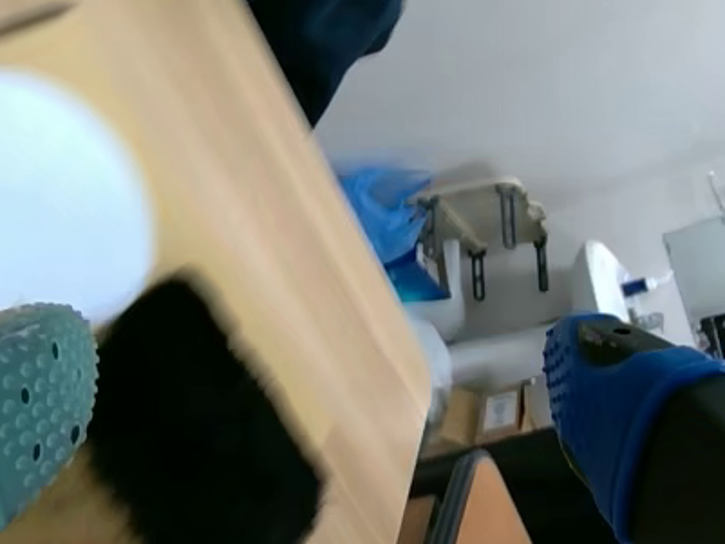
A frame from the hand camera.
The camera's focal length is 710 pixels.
**Question:** Next, the distance between pixel (x=709, y=111) and pixel (x=141, y=20). In m, please. Return JSON.
**Answer:** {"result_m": 2.09}

**Question:** Next, the distance between pixel (x=521, y=338) and pixel (x=716, y=65). In m, please. Return JSON.
**Answer:** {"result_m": 1.08}

**Question:** Next, the distance between pixel (x=682, y=80) and pixel (x=378, y=93). In m, please. Return JSON.
**Answer:** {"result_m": 0.85}

**Question:** Is pixel (x=378, y=93) less than 1 meter out from the lens? Return JSON.
**Answer:** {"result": false}

**Question:** I want to know how far pixel (x=172, y=208) is from the camera. In m, please. Return JSON.
**Answer:** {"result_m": 0.24}

**Question:** What depth does the camera see pixel (x=716, y=65) at in m? Return JSON.
**Answer:** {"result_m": 1.90}

**Question:** Compute the depth of pixel (x=141, y=20) in camera coordinates. In m, please. Return JSON.
**Answer:** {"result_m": 0.44}

**Question:** Which lies at a shorter distance from the camera: pixel (x=709, y=111) or pixel (x=521, y=338)? Return JSON.
**Answer:** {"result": "pixel (x=709, y=111)"}

